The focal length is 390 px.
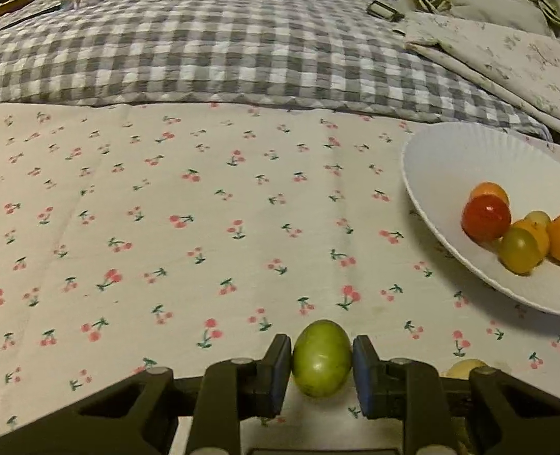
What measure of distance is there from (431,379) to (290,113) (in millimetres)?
324

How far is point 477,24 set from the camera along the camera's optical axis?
1.649 ft

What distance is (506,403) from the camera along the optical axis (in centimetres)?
6.8

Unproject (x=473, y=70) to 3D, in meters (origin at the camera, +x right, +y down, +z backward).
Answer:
(0.230, -0.198, -0.404)

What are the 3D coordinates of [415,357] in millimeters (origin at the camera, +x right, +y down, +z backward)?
(79, 76, -207)

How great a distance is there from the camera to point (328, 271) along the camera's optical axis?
0.801 feet

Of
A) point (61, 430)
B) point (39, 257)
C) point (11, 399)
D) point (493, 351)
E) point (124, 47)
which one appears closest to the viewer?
point (61, 430)

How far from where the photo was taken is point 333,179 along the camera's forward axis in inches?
12.00

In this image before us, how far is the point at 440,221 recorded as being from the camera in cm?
25.1

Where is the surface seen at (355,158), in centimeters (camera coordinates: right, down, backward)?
(6.6, -6.1, -33.4)

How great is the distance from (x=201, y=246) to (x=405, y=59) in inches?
12.63

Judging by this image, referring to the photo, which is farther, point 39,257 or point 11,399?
point 39,257

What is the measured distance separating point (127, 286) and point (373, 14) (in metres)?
0.559

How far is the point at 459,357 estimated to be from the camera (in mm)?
208

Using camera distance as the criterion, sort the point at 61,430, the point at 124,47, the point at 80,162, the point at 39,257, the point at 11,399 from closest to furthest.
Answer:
the point at 61,430, the point at 11,399, the point at 39,257, the point at 80,162, the point at 124,47

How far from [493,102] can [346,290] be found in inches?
12.78

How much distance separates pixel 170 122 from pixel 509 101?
388 millimetres

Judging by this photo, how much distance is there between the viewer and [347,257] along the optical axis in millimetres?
254

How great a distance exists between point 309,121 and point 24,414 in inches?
13.05

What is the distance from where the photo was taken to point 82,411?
0.235 feet

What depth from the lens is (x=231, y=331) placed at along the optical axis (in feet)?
0.693

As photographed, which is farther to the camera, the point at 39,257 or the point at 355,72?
the point at 355,72

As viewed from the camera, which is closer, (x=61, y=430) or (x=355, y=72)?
(x=61, y=430)
